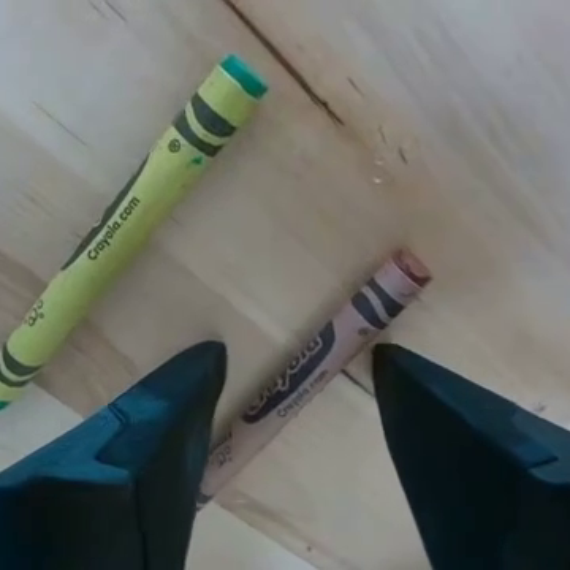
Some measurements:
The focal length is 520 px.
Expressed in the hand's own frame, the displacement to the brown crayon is 0.001 meters to the right, 0.001 meters down and 0.000 meters forward.
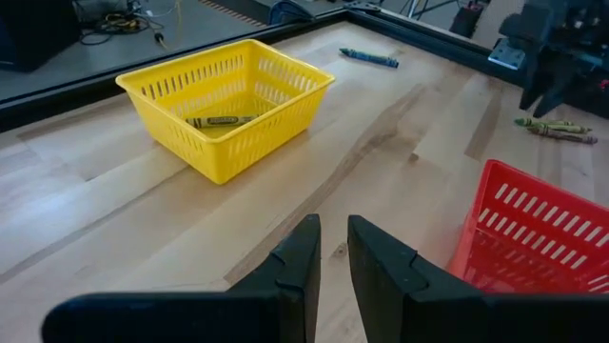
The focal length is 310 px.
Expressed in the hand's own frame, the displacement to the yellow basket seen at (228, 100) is 0.095 meters to the left, 0.017 meters up and 0.239 meters forward.
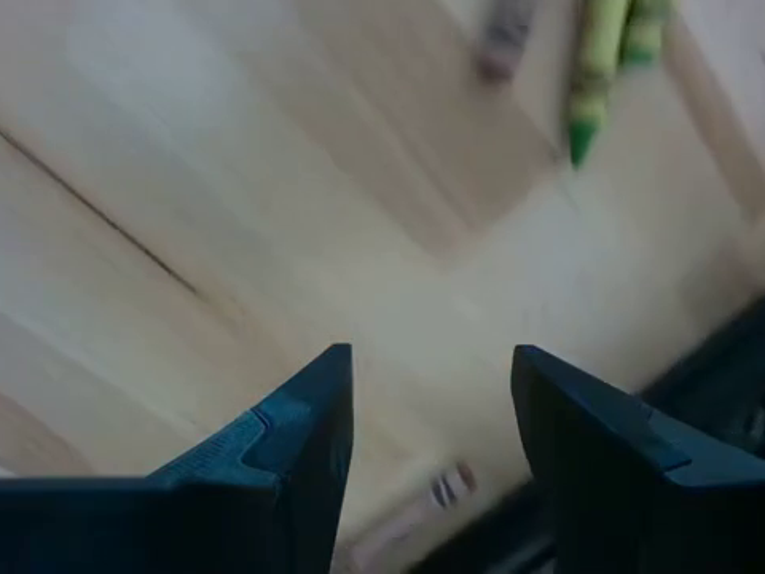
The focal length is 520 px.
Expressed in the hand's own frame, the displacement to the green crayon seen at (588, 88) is 0.041 meters to the right, 0.056 meters up and 0.052 meters forward.
